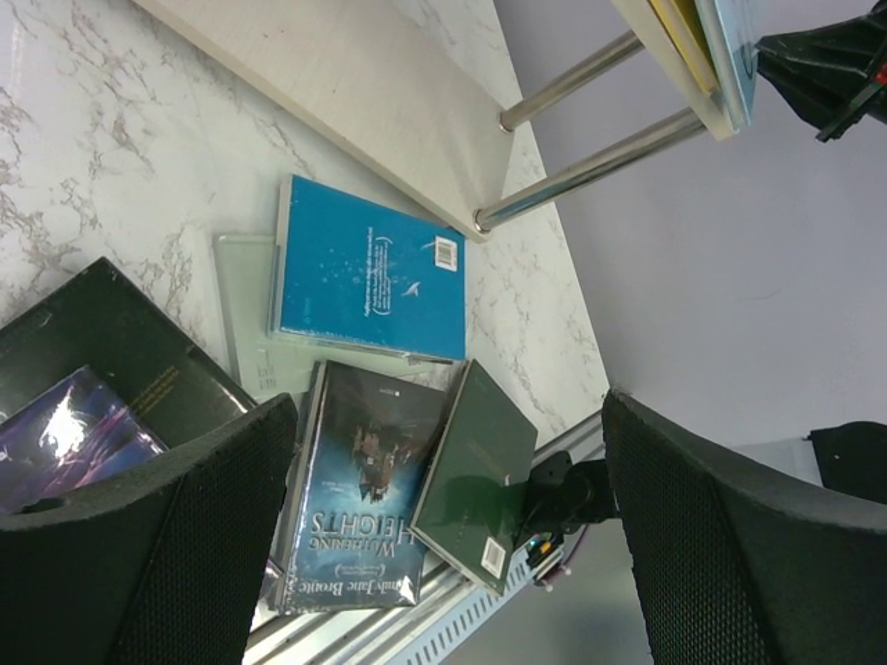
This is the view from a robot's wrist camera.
Input: If a box is put right beside the cyan book at pixel (367, 276) on its left-hand side in the picture, is it horizontally closer to the yellow book at pixel (688, 35) than the cyan book at pixel (367, 276) is?
Output: no
Input: Suppose a calibration error shifted a marker from the yellow book at pixel (688, 35) to the cyan book at pixel (367, 276). In which direction is the shift, right or left?
Output: left
Input: Sweeping upward from the bottom border of the picture, would the cyan book at pixel (367, 276) be reached after the yellow book at pixel (688, 35)?
Output: no
